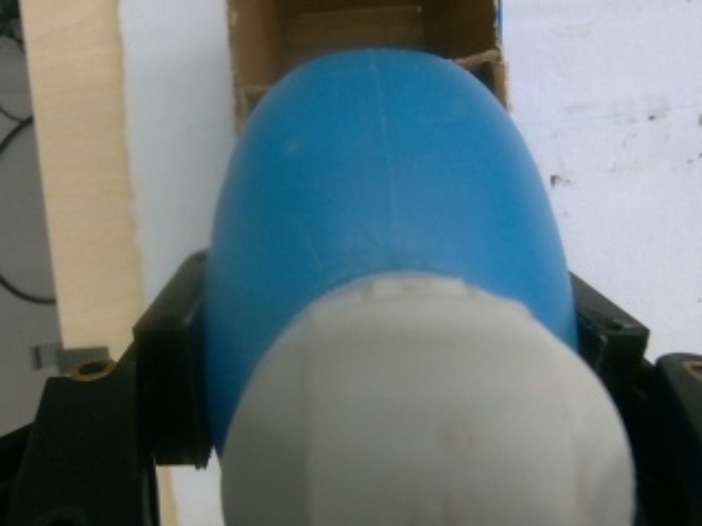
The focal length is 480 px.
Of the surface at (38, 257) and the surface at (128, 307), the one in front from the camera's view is the surface at (128, 307).
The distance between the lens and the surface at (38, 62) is 14 inches.
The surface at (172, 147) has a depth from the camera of 14 inches.
